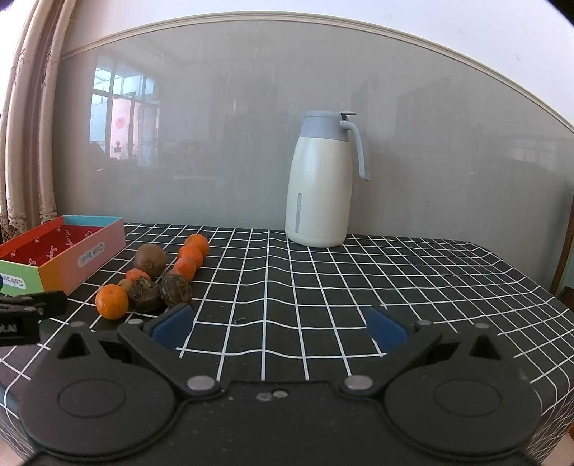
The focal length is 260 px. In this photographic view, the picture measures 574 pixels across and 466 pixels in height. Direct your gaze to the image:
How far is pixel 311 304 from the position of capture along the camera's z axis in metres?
0.330

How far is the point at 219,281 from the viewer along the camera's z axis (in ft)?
1.222

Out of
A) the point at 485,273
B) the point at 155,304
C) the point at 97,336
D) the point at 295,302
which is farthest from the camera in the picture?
the point at 485,273

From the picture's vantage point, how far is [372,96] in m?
0.552

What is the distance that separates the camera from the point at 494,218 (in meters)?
0.638

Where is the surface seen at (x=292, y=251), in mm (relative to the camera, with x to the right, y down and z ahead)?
(20, 16, 500)

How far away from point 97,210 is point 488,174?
115.0cm

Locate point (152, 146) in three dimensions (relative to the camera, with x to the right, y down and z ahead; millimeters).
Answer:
(-324, -242, 586)

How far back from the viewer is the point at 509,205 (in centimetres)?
62.6

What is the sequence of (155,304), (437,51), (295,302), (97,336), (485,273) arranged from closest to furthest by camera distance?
(97,336) < (155,304) < (295,302) < (485,273) < (437,51)

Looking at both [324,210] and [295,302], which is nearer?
[295,302]

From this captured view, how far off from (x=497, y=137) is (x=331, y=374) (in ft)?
2.732

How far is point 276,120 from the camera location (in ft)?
1.883

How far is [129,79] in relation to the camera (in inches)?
20.76

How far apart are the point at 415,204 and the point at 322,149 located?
1.053ft

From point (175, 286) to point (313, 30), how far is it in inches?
25.41

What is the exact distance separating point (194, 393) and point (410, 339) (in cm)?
6.3

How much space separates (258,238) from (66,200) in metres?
0.628

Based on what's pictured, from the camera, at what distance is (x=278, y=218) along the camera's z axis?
63.8cm

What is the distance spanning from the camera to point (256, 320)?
281 mm

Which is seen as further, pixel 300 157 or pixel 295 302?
pixel 300 157

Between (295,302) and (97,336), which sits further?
(295,302)

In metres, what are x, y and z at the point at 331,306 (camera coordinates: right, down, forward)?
(0.063, 0.080, 0.328)
